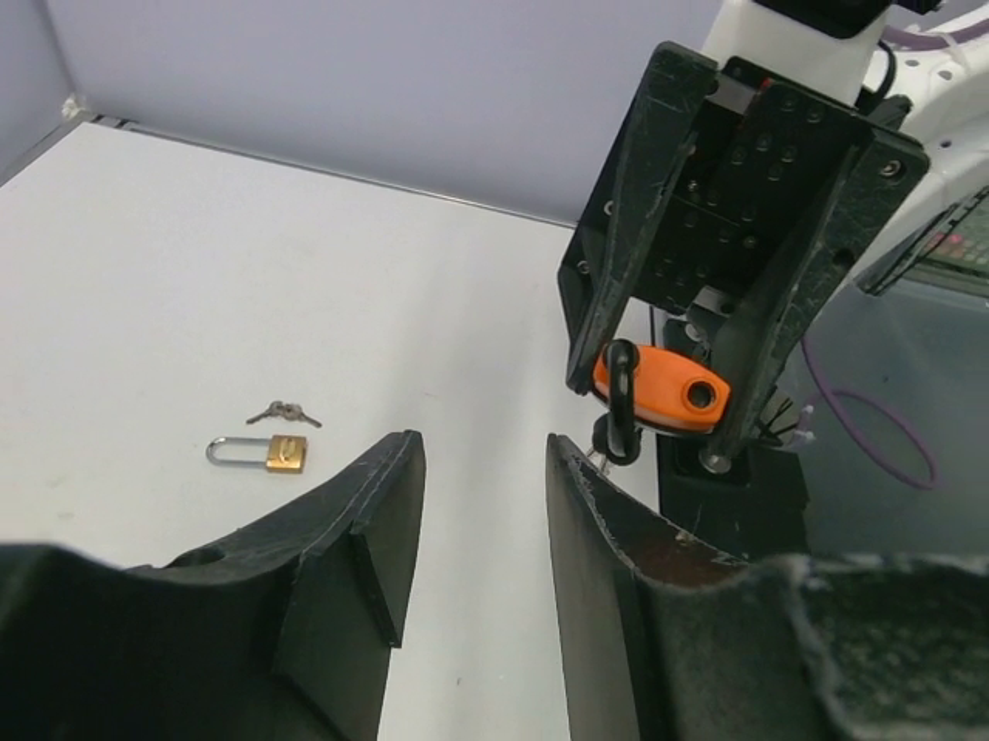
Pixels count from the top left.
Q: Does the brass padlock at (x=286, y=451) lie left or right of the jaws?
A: left
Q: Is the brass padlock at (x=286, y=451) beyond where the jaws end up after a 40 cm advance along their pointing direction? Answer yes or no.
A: no
